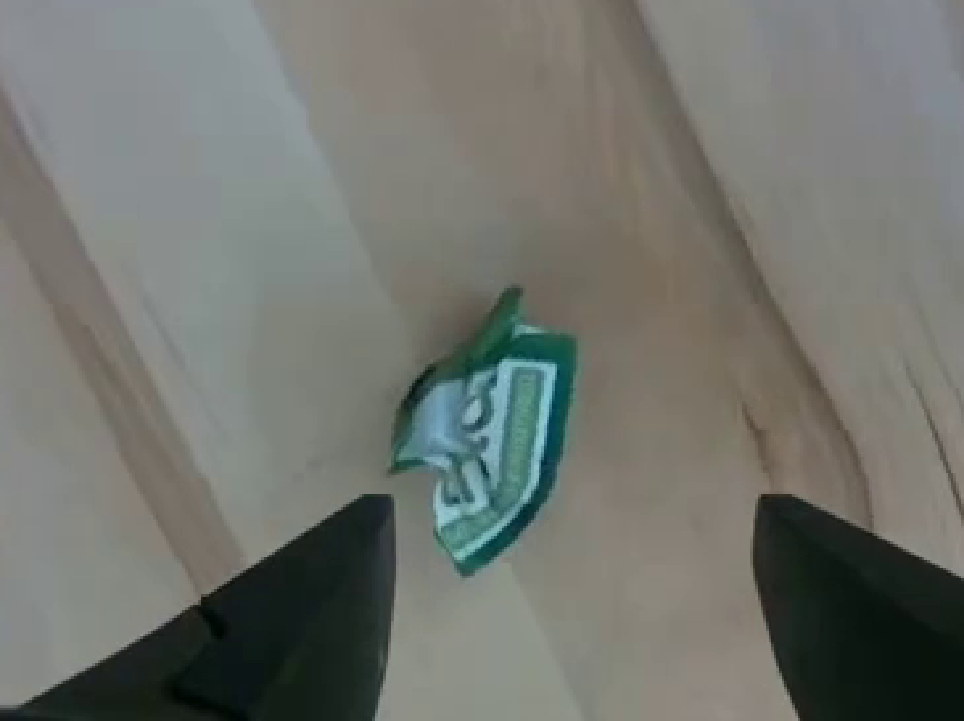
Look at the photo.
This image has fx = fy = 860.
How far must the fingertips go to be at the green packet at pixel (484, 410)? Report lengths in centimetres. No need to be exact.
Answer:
3
